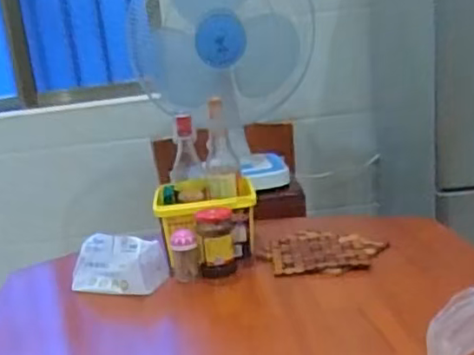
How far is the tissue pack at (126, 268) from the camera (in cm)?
108.4
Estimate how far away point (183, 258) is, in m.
1.08
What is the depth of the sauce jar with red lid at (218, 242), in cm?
110.7
